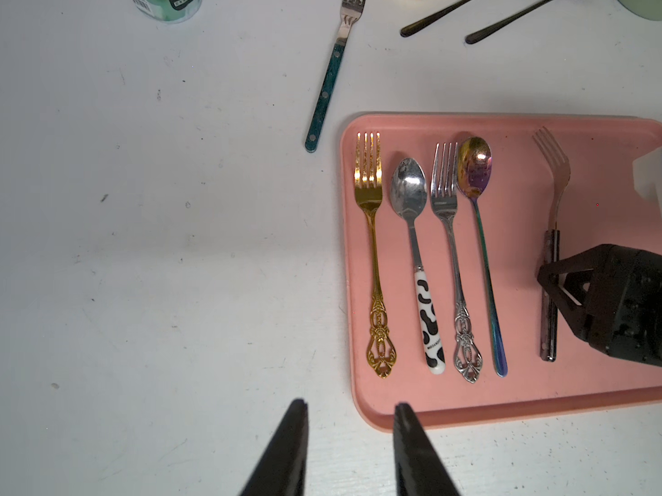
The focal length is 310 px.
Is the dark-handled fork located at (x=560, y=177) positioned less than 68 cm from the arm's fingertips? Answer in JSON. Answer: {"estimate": true}
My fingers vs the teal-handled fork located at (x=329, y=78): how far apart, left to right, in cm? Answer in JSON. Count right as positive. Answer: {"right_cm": -2.5}
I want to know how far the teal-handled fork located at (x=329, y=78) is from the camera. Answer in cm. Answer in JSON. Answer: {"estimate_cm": 31.1}
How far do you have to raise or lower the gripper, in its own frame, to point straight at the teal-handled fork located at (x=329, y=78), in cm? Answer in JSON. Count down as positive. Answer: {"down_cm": -8.6}
